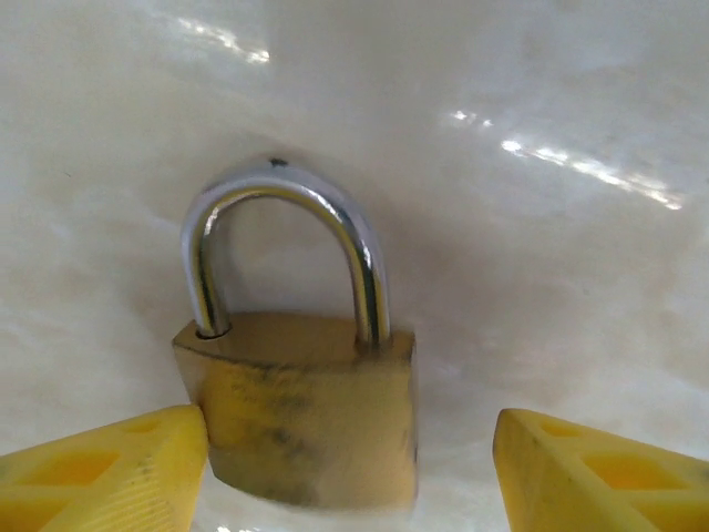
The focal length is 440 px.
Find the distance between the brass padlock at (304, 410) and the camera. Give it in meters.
0.082 m

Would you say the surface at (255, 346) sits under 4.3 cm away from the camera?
no

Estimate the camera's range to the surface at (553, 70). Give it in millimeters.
74 mm

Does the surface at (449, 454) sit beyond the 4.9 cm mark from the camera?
yes

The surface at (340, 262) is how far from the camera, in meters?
0.090 m

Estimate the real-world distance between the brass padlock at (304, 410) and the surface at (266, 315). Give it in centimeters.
2.3 cm

